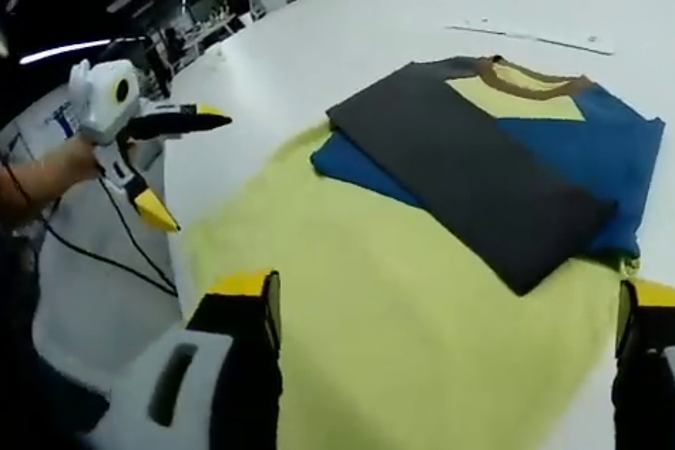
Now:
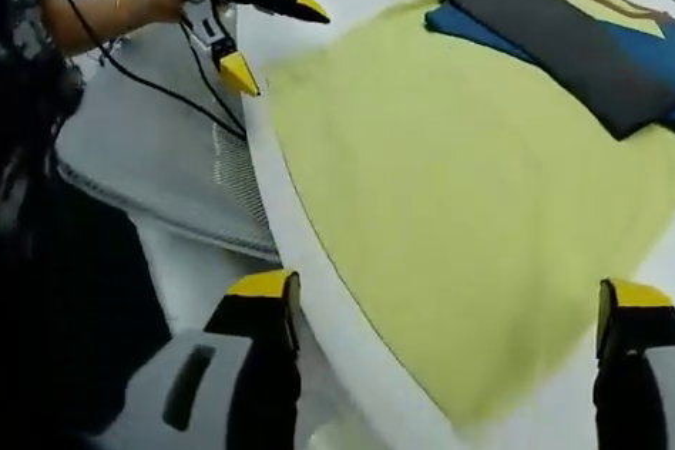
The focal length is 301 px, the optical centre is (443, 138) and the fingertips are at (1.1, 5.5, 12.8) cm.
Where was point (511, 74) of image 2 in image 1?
[403, 225]
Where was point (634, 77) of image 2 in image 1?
[540, 201]
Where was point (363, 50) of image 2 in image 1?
[260, 206]
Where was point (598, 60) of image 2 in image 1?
[496, 185]
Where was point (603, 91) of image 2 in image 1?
[499, 236]
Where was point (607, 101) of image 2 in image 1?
[505, 250]
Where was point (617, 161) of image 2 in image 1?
[523, 325]
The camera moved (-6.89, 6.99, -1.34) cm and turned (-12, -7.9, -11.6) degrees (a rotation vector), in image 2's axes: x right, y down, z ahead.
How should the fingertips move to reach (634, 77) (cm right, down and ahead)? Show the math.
In image 1: (540, 201)
Lens distortion: too large to triangulate
Depth ≈ 21.6 cm
Right of the camera ≈ 16.2 cm
Down from the camera ≈ -5.2 cm
From the fingertips = (right, down, depth) - fingertips = (16.2, -5.2, 21.6) - (1.1, 5.5, 12.8) = (15.1, -10.7, 8.8) cm
Between the fingers? no
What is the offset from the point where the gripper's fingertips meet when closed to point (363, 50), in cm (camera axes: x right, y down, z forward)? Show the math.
In image 1: (260, 206)
Lens distortion: too large to triangulate
Depth ≈ 30.1 cm
Right of the camera ≈ -8.5 cm
Down from the camera ≈ -9.4 cm
From the fingertips = (right, down, depth) - fingertips = (-8.5, -9.4, 30.1) - (1.1, 5.5, 12.8) = (-9.6, -14.9, 17.3) cm
Between the fingers? no
